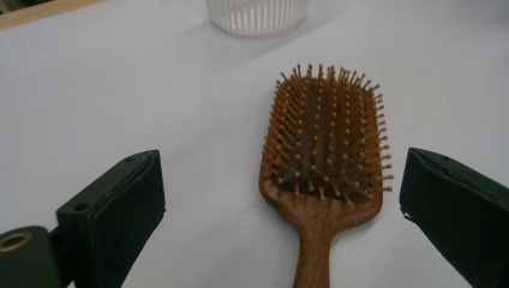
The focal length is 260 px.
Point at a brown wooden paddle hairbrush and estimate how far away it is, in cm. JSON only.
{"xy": [323, 174], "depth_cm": 16.5}
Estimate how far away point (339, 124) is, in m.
0.187
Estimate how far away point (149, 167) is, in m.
0.081
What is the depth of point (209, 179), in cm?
19.1
